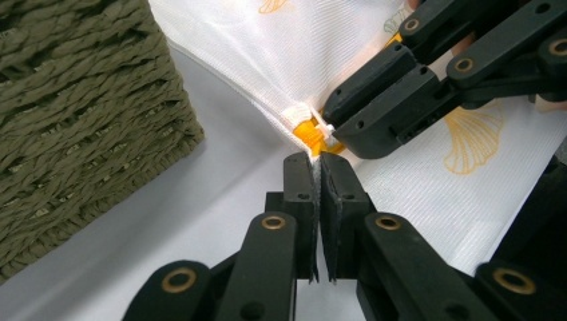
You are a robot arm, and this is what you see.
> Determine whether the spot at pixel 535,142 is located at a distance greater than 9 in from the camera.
nope
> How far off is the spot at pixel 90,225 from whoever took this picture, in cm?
11.8 cm
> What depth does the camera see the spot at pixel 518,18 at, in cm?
8.6 cm
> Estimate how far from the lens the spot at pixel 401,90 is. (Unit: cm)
9.5 cm
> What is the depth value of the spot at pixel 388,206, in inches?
4.6 in
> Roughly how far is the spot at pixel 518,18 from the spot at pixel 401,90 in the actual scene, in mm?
38 mm
